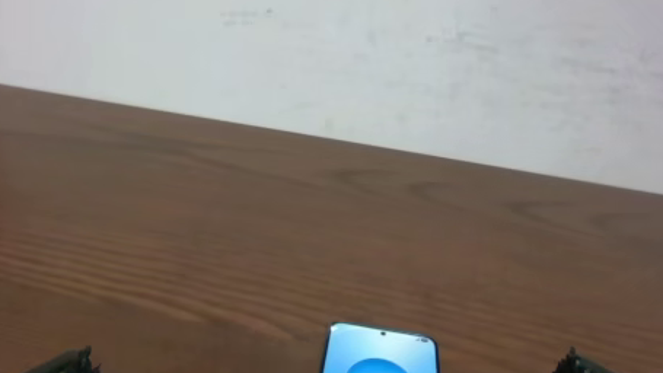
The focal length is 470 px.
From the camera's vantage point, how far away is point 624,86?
554 millimetres

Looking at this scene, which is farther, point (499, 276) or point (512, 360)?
point (499, 276)

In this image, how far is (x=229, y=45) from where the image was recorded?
0.589 m

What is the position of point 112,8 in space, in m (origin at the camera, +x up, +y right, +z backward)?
(0.218, -0.268, -0.587)

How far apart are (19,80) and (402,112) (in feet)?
1.702

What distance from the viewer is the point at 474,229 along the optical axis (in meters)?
0.470

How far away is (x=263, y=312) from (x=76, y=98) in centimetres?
47.4

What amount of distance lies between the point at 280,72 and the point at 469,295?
36.0 centimetres

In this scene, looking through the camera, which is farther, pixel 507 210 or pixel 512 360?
pixel 507 210

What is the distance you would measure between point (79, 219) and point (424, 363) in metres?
0.309

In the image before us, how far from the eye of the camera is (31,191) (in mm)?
434

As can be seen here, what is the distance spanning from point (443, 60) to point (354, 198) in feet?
0.672

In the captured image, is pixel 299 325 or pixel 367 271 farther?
pixel 367 271

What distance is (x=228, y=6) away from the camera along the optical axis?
568 mm

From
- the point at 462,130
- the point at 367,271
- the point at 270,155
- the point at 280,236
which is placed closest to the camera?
the point at 367,271

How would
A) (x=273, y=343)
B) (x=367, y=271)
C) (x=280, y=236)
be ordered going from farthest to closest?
1. (x=280, y=236)
2. (x=367, y=271)
3. (x=273, y=343)

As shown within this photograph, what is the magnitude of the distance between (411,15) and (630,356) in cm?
40.0

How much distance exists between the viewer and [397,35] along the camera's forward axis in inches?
21.97

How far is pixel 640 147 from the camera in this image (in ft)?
1.918

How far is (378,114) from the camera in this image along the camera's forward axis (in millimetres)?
604

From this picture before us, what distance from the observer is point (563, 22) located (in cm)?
53.1

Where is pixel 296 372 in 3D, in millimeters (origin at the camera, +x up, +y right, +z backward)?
(-118, -22, -293)

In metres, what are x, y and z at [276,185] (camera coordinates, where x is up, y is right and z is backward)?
(0.000, -0.058, -0.500)
